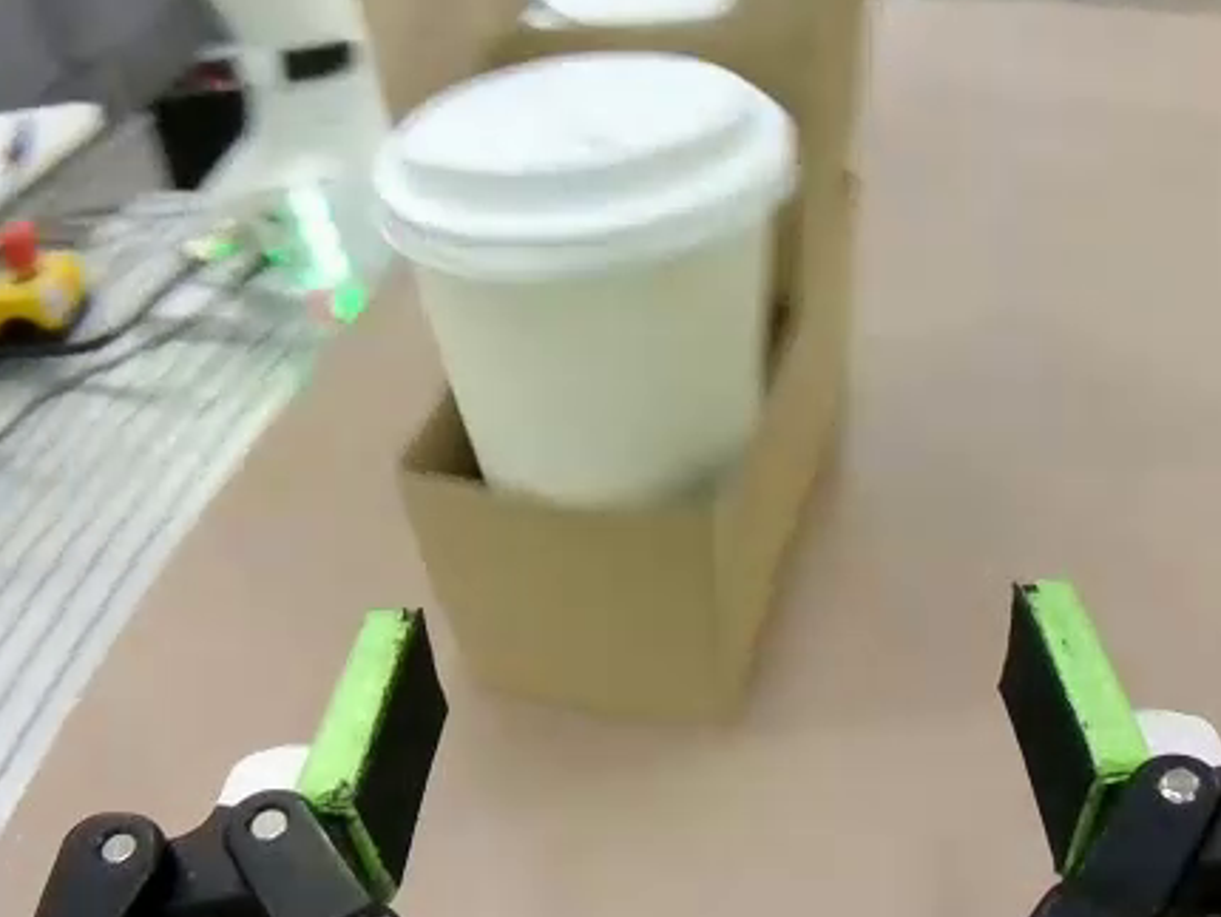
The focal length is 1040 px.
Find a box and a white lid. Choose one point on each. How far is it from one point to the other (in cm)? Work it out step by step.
Box: at (606, 611), depth: about 26.3 cm
White lid: at (557, 166), depth: about 19.1 cm
Difference across the image: about 10.2 cm
Depth difference = 26.3 - 19.1 = 7.2 cm
Distance = sqrt(difference across the image^2 + depth difference^2) = sqrt(10.2^2 + 7.2^2) = 12.5 cm
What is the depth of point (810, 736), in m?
0.282
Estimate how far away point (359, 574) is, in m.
0.345
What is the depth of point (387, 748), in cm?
12.0
